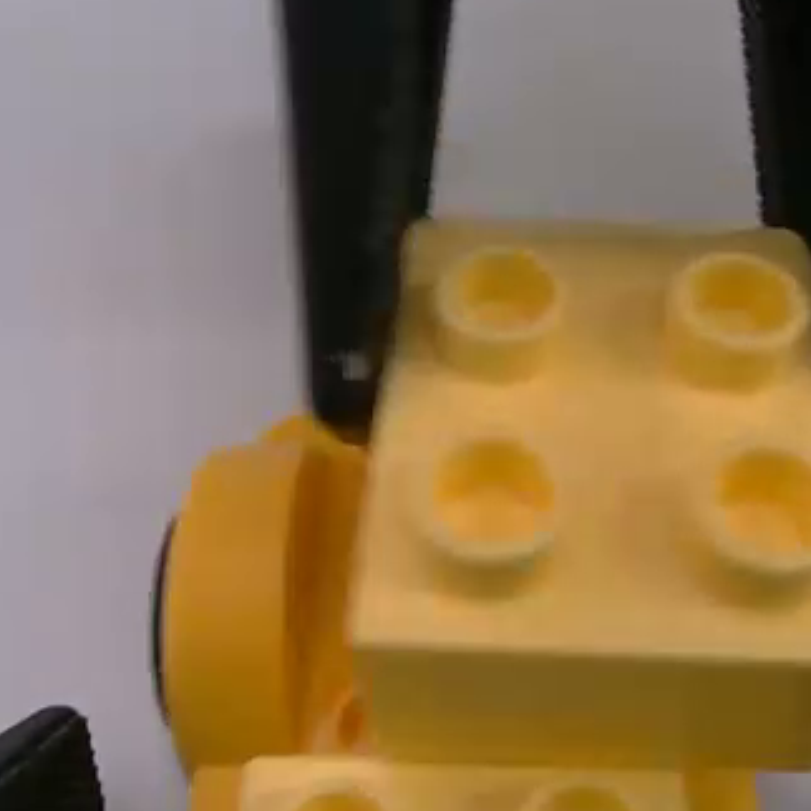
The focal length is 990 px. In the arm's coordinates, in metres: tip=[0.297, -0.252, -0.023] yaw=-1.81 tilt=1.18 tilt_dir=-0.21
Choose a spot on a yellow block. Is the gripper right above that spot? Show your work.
Yellow block: at (620, 552)
Spot straight below the gripper: (500, 756)
Gap right in the picture ≈ 0.011 m
Gap up in the picture ≈ -0.003 m
Picture right, in the arm's axes = (cos(yaw), sin(yaw)) = (cos(-1.81), sin(-1.81)) = (-0.237, -0.972)
Picture up, in the arm's axes = (-sin(yaw), cos(yaw)) = (0.972, -0.237)
Move = gap right × picture right + gap up × picture up = 0.011 × (-0.237, -0.972) + (-0.003) × (0.972, -0.237) = (-0.006, -0.010) m
Goal = tip + move = (0.297, -0.252) + (-0.006, -0.010) = (0.291, -0.262) m
Length of the move = √((-0.006)² + (-0.010)²) = 0.012 m
Lined up (within 0.02 m)? 0.012 < 0.02, so yes
